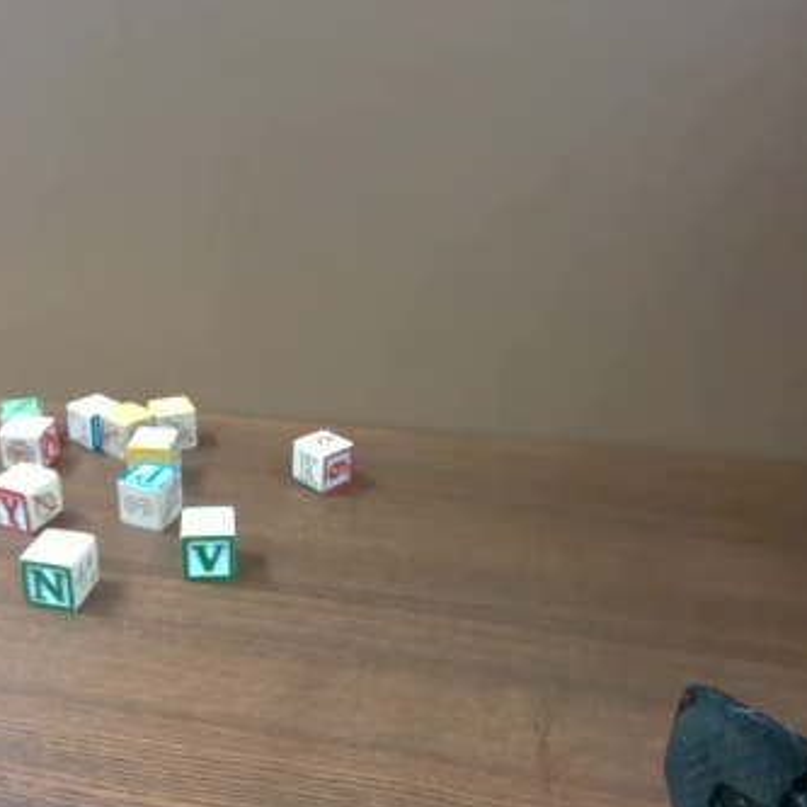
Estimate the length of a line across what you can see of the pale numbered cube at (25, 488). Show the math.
True size ≈ 4.2 cm
Endpoints: (25, 464), (25, 531)
Size in pixels = 531 − 464 = 67 px
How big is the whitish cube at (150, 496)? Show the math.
True size ≈ 3.9 cm
Endpoints: (150, 464), (150, 527)
Size in pixels = 527 − 464 = 63 px
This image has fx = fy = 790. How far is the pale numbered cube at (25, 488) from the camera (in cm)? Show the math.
Distance from the camera = focal length × true size / size in pixels = 790 × 4.2 / 67 = 49.5 cm
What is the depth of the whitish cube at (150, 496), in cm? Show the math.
Distance from the camera = focal length × true size / size in pixels = 790 × 3.9 / 63 = 48.9 cm
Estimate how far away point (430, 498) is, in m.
0.533
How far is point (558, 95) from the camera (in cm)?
52.1
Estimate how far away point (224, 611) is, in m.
0.416
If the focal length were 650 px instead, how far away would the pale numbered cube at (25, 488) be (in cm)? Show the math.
Distance from the camera = focal length × true size / size in pixels = 650 × 4.2 / 67 = 40.7 cm
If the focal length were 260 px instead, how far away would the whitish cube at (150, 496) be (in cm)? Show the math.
Distance from the camera = focal length × true size / size in pixels = 260 × 3.9 / 63 = 16.1 cm
